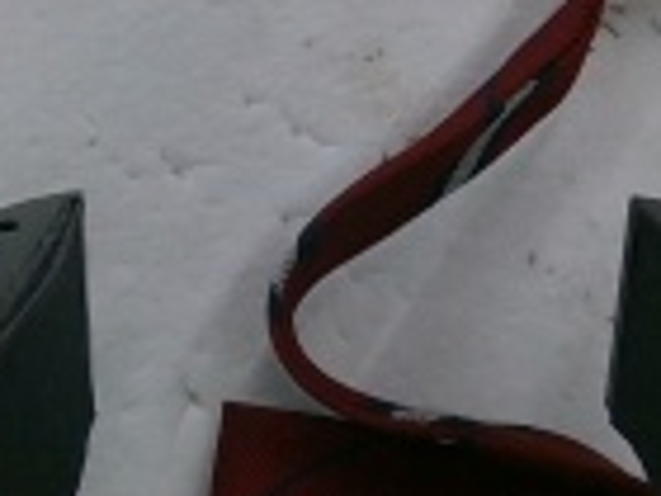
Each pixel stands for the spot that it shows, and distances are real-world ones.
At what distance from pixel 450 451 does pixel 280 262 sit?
31mm

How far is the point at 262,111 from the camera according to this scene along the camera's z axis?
0.431 feet

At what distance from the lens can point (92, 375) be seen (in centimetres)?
12.3

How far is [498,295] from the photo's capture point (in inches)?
5.14

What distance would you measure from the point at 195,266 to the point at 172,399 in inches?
0.65

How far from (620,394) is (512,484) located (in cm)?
1.7

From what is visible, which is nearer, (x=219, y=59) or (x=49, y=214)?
(x=49, y=214)

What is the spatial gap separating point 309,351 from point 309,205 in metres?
0.018

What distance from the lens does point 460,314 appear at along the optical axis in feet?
0.425

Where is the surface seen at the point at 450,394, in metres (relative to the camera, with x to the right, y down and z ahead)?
(0.014, 0.018, 0.128)

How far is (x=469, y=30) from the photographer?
136 millimetres

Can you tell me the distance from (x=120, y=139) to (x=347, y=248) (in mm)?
32

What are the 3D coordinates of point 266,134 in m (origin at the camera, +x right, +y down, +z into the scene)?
(-0.008, -0.015, 0.131)

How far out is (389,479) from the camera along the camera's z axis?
12.0 centimetres

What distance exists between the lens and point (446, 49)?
0.445 ft

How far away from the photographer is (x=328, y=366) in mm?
127

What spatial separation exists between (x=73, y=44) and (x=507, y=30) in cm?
5.7

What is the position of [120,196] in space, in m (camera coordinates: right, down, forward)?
(-0.027, -0.007, 0.128)

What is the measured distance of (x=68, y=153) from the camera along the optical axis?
12.8 cm
